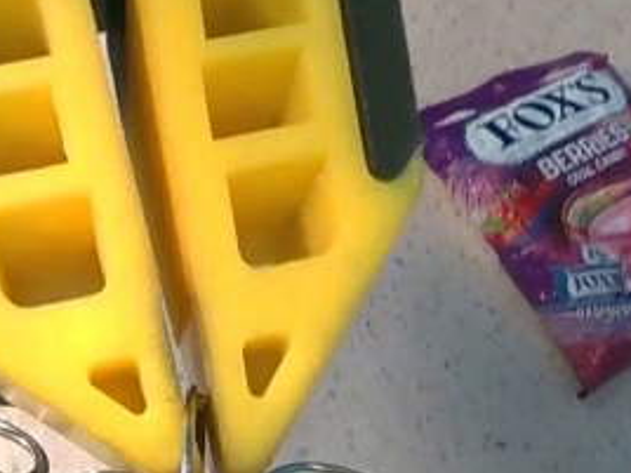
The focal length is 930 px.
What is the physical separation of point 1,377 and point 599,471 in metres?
0.394

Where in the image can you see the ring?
(189, 427)

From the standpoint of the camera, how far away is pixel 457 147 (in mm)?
476

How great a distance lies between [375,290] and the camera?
0.452 metres

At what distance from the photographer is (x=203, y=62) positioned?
0.294 ft

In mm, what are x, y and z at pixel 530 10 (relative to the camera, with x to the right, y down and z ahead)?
(125, -134, 563)

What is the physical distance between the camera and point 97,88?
0.286ft

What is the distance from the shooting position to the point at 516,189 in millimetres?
466

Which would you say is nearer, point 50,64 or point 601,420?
point 50,64

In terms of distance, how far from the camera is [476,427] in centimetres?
43.3

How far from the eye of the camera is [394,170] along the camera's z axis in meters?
0.094

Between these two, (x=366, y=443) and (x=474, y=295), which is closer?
(x=366, y=443)

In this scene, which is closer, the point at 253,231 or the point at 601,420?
the point at 253,231

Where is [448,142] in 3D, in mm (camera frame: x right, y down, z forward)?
(65, -48, 478)

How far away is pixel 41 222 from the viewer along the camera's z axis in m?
0.088

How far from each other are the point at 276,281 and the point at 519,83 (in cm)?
44.2

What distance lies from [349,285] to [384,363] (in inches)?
13.65

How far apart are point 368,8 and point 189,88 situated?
0.066 ft

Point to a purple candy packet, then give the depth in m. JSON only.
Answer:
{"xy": [599, 220], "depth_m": 0.466}
